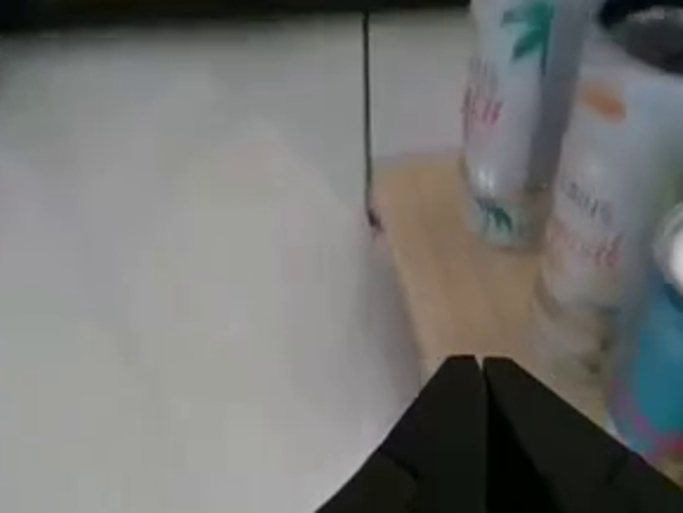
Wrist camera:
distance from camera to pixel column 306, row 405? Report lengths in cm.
I'd say 37.9 centimetres.
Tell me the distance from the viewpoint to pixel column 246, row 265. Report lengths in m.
I'd say 0.447 metres.
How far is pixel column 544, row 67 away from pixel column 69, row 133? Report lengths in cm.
I get 35.2 centimetres.
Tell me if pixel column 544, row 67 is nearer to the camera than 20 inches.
yes
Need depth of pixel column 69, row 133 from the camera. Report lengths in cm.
It's about 53.5 centimetres away.
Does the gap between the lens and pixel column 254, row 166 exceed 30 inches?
no
